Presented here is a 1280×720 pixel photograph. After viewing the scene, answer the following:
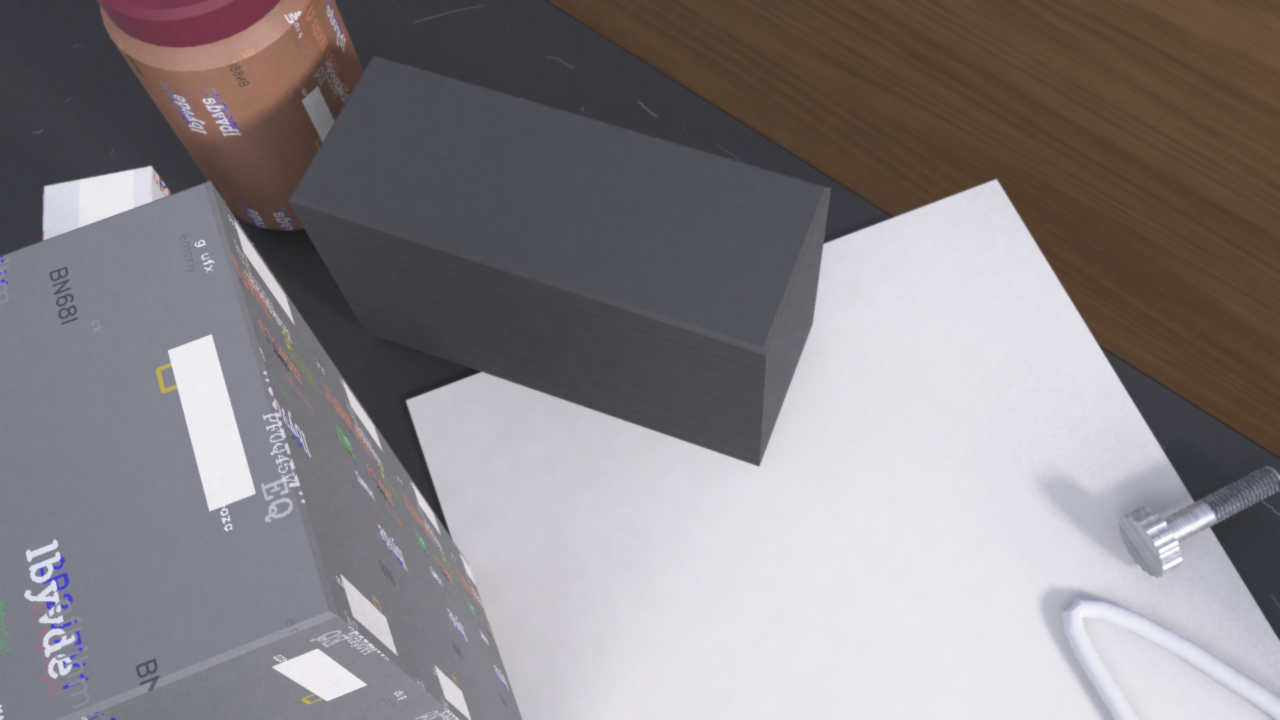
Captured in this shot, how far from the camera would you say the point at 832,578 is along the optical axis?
0.367 meters

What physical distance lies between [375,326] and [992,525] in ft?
0.648

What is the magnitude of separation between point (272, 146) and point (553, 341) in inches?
4.27

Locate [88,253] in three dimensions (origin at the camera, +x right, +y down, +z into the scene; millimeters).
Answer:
(-80, -15, 184)

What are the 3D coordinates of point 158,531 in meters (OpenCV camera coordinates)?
(-0.062, 0.022, 0.165)

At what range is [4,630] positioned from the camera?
0.161m

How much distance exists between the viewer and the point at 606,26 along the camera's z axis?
1193 millimetres

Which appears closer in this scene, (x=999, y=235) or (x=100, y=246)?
(x=100, y=246)

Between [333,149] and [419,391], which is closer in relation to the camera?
[333,149]

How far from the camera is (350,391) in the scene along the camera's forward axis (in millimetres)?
257

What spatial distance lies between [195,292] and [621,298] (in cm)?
15.0

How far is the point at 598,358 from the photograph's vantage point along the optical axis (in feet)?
1.159

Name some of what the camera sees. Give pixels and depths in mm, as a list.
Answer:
- block (569, 254): 324 mm

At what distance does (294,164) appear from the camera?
0.394 metres

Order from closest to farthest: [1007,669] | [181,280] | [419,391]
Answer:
1. [181,280]
2. [1007,669]
3. [419,391]

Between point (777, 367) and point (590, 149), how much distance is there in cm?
7.7

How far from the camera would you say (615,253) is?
0.323 meters

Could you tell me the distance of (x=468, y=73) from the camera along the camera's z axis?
455 mm
